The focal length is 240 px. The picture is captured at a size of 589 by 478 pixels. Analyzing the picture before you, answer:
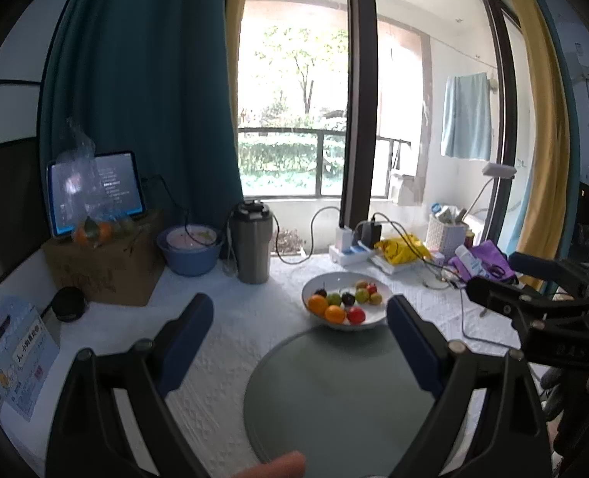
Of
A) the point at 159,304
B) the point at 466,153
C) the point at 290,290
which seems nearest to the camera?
the point at 159,304

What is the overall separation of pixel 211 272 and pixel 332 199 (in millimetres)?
1774

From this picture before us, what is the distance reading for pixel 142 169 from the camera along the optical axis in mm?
492

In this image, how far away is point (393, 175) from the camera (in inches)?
85.75

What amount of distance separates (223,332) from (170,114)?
1.623ft

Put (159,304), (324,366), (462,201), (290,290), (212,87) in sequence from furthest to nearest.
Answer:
(462,201) > (290,290) > (159,304) > (212,87) > (324,366)

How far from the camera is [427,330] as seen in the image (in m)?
0.082

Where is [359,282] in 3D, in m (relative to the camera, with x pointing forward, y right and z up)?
(0.470, 0.134, -0.091)

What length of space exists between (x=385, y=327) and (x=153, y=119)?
0.679m

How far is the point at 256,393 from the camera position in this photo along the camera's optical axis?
261 mm

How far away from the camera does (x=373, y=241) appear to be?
60.8 centimetres

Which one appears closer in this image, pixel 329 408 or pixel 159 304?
pixel 329 408

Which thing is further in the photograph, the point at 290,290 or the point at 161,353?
the point at 290,290

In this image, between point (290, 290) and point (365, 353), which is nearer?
point (365, 353)

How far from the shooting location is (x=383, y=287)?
1.482 feet

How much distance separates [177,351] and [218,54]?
1.565ft

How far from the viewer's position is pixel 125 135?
0.430 m

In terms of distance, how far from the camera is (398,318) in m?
0.100

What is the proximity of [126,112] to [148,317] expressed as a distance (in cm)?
47.6

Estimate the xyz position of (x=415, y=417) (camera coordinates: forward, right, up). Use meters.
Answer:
(0.207, 0.154, -0.232)

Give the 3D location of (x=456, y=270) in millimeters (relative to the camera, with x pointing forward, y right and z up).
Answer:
(497, 415, -85)

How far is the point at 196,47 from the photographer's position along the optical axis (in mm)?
328
